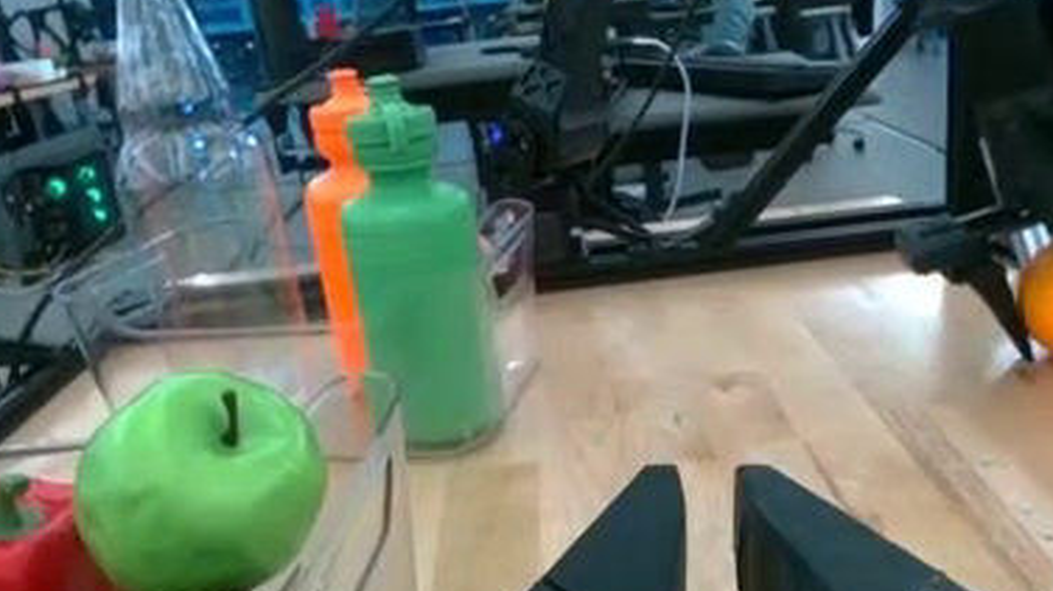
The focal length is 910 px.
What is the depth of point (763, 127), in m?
1.22
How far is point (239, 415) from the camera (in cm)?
31.6
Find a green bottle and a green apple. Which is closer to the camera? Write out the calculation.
Green bottle: at (407, 219), depth ≈ 47.4 cm
Green apple: at (203, 480), depth ≈ 29.4 cm
Compare the depths: 29.4 < 47.4
Closer: green apple
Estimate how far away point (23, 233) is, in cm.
416.1
